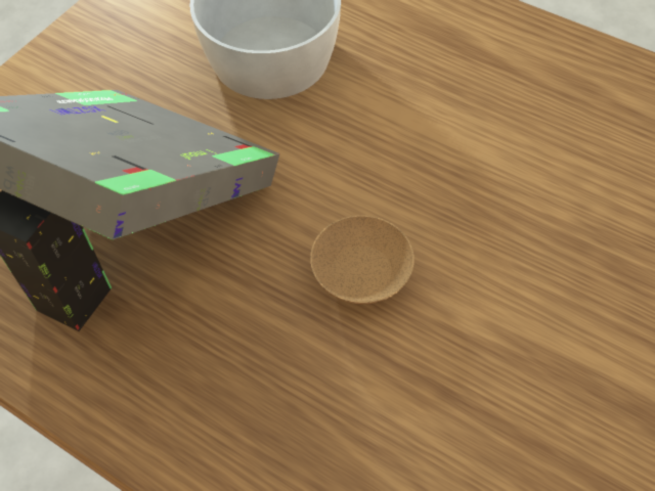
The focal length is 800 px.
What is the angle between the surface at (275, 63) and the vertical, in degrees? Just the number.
5
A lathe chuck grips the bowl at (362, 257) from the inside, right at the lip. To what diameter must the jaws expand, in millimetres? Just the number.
81
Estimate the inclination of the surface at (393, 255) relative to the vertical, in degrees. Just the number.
49
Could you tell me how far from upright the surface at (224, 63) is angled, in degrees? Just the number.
8
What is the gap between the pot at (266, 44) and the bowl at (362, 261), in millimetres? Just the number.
161
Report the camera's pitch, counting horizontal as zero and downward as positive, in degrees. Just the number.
57
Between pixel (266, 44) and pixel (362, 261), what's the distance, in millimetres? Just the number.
277
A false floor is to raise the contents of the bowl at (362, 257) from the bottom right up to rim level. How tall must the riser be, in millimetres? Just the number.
20
